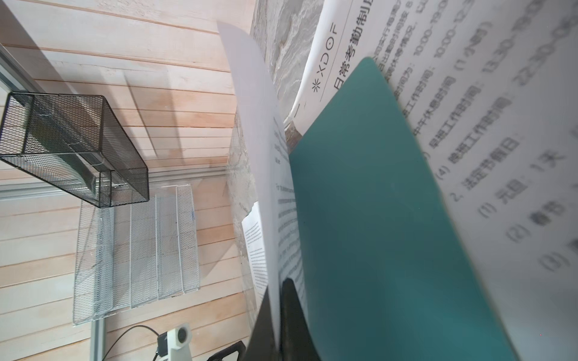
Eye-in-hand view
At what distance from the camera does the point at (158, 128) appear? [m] 0.567
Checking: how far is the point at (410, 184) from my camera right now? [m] 0.100
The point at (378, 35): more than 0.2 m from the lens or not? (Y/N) N
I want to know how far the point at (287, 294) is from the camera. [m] 0.082
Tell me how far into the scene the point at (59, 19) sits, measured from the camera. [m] 0.299
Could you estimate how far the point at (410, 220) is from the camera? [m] 0.101
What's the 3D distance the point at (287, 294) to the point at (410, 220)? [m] 0.070
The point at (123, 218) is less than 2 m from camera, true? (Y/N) Y
